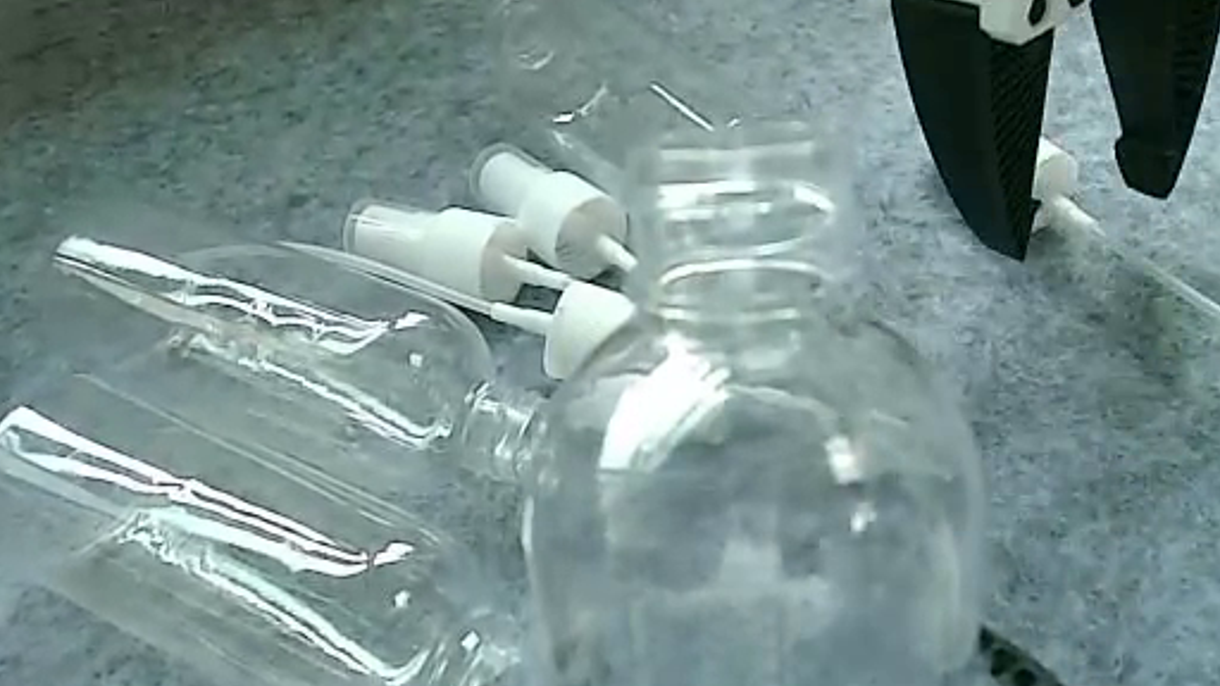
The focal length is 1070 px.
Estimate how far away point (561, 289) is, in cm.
25.6
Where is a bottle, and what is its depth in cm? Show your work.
Location: (296, 553)
Edges: (183, 662), (299, 473)
Span in the image = √((299 − 183)² + (662 − 473)²) = 222 px
Physical span ≈ 4.7 cm
Depth = focal length × physical span / span in the image = 1070 × 4.7 / 222 = 22.7 cm
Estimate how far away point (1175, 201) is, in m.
0.287
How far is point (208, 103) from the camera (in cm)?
32.2
